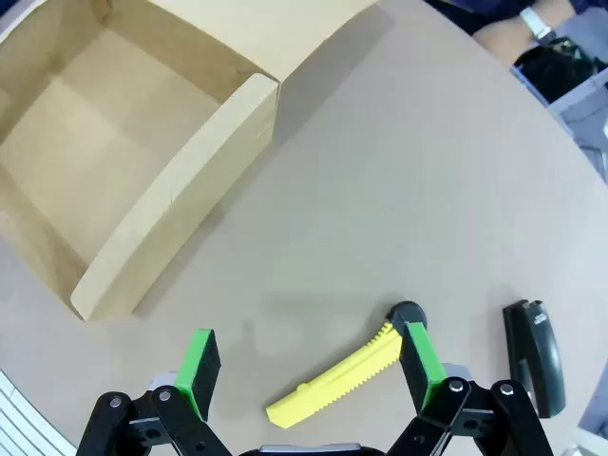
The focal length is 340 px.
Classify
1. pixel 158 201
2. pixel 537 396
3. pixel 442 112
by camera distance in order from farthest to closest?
pixel 442 112 → pixel 537 396 → pixel 158 201

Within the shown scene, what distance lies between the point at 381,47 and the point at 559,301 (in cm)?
33.5

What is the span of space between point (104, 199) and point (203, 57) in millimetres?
137

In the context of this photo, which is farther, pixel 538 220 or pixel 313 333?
pixel 538 220

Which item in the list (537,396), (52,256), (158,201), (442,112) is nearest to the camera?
(158,201)

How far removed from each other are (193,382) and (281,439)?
183 millimetres

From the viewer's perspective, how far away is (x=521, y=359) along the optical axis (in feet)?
0.889

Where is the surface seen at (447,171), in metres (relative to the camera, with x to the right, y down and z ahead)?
(0.134, -0.059, 0.299)

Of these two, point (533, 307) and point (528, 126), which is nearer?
point (533, 307)

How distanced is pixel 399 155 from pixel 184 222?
0.191 metres

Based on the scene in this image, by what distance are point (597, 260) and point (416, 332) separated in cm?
38.3

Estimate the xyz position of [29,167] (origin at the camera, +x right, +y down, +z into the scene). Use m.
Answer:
(-0.250, -0.061, 0.238)

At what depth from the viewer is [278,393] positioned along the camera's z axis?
0.813ft

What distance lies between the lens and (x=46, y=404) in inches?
8.28

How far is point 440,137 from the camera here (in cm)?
30.4

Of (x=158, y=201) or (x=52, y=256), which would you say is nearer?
(x=158, y=201)

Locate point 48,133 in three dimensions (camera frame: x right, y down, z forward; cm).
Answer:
(-23.6, -9.4, 24.6)

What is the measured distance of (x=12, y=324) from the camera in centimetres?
21.6

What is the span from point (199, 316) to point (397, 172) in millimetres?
203

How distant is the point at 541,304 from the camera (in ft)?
0.859

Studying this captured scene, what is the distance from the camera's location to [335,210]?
0.277m

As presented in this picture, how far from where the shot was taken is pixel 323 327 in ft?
0.857

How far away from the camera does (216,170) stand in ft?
0.673
